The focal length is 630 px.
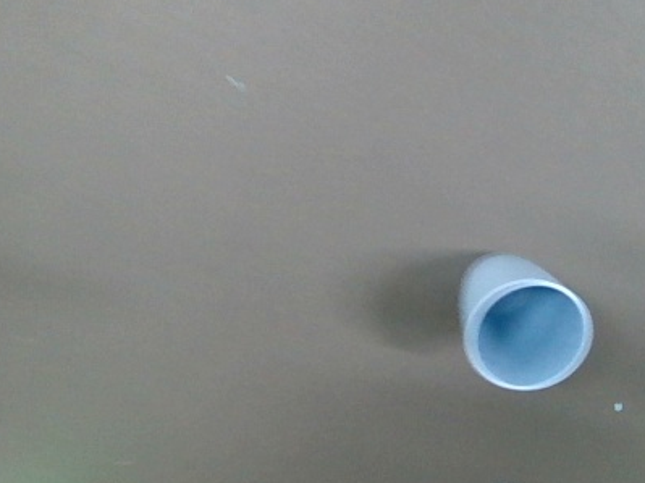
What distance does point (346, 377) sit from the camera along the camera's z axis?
0.52 metres

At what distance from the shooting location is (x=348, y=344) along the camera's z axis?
0.52 metres

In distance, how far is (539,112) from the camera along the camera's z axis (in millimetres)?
464

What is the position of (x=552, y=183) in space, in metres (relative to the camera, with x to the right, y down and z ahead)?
(0.176, -0.044, 0.476)

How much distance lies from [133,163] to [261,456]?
0.27 meters

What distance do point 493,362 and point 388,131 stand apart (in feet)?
0.61

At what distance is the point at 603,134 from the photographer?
0.47 meters

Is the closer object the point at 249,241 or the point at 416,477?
the point at 249,241

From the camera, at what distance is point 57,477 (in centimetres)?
56.6

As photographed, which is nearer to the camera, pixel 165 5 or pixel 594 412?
pixel 165 5

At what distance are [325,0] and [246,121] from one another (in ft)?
0.34

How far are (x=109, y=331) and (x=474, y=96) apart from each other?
348 mm

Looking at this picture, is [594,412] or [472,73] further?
[594,412]

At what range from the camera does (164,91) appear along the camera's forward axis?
18.76 inches

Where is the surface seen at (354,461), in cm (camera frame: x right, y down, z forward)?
(2.9, 19.5, 54.2)

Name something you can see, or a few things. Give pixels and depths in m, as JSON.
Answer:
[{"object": "cup", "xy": [526, 325], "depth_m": 0.465}]

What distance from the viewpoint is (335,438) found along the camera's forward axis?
538mm

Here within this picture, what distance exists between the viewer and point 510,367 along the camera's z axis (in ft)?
1.41
